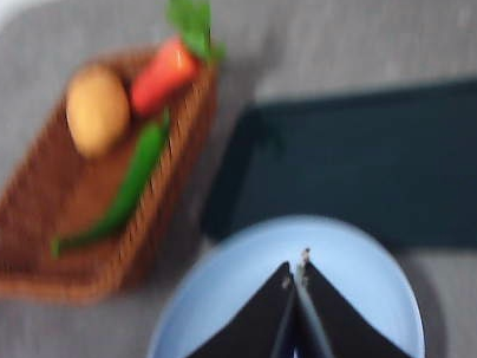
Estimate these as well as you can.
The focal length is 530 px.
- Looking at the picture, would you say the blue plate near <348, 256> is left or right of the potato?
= right
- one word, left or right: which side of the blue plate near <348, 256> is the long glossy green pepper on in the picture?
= left
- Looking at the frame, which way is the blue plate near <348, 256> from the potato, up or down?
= down
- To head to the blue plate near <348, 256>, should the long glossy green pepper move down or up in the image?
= down
